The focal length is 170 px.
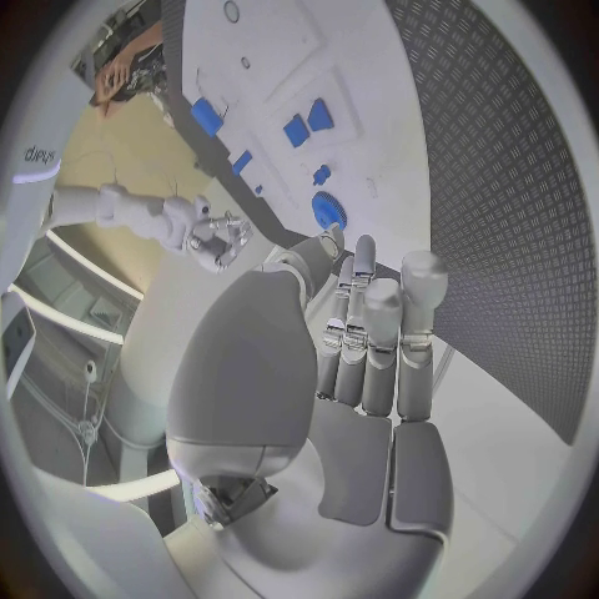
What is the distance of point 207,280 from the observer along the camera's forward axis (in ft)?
3.597

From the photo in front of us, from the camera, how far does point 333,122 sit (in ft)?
0.383

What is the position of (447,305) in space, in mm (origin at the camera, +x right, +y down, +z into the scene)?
(206, 4, 191)

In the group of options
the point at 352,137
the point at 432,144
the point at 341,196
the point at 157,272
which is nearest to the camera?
the point at 432,144

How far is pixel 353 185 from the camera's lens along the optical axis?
0.170 meters

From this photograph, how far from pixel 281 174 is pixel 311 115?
0.511ft

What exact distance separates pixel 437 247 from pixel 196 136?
25.34 inches

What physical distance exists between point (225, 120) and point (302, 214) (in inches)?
8.18

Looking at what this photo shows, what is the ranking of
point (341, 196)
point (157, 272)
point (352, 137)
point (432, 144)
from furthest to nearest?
point (157, 272), point (341, 196), point (352, 137), point (432, 144)

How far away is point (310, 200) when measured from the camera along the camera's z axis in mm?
260

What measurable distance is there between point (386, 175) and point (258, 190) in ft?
0.900

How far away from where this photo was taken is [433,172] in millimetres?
95

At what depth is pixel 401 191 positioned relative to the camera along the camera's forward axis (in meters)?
0.132

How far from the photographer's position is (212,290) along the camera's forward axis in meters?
1.143

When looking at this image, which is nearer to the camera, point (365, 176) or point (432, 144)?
point (432, 144)

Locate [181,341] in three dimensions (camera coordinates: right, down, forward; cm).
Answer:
(-95.3, 25.1, 113.6)

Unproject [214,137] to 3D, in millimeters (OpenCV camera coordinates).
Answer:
(-221, -329, 319)

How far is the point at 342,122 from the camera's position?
0.112 m

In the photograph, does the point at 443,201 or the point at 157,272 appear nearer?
the point at 443,201

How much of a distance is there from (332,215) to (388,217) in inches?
3.08

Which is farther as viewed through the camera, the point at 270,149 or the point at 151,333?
the point at 151,333

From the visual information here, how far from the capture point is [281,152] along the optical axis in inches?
8.10

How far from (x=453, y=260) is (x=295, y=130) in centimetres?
19.5
